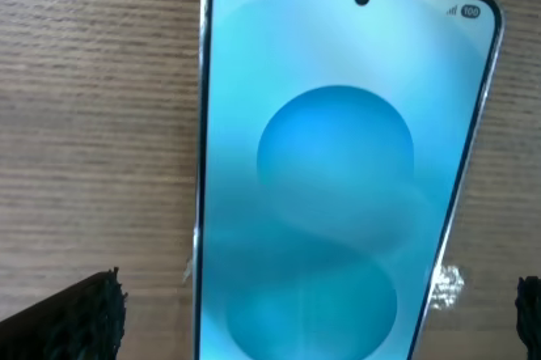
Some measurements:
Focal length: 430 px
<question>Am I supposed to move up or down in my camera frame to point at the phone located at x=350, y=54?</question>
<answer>up</answer>
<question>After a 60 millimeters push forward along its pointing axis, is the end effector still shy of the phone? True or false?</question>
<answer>False</answer>
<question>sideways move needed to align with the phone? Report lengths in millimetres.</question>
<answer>6 right</answer>
